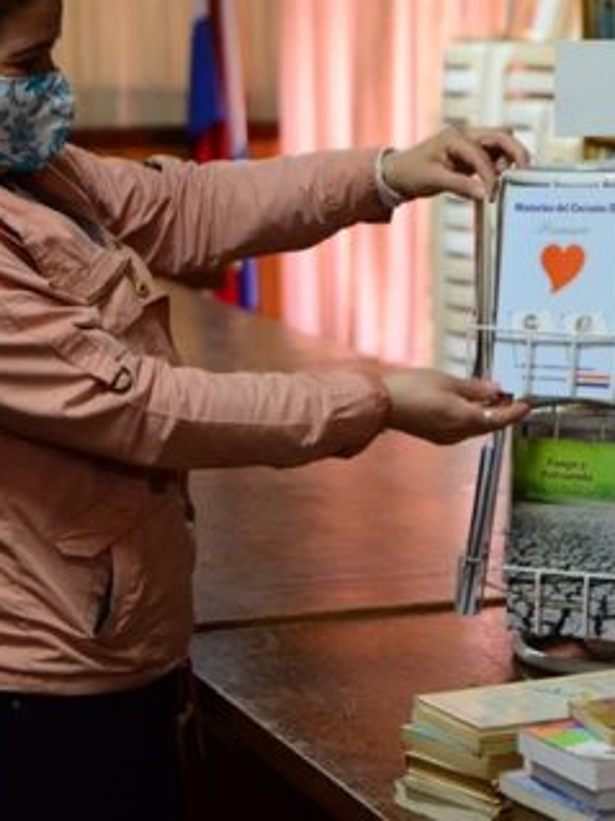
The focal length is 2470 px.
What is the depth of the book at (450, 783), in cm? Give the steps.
Endpoints: (401, 774), (502, 812)
True size ~ 8.3 cm
Size in the image = sqrt((502 - 401)**2 + (812 - 774)**2) = 108 px
Depth = focal length * true size / size in the image = 2470 * 8.3 / 108 = 189.8 cm
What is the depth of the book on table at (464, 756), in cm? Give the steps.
Endpoints: (402, 743), (520, 762)
True size ~ 9.3 cm
Size in the image = sqrt((520 - 402)**2 + (762 - 743)**2) = 120 px
Depth = focal length * true size / size in the image = 2470 * 9.3 / 120 = 191.4 cm
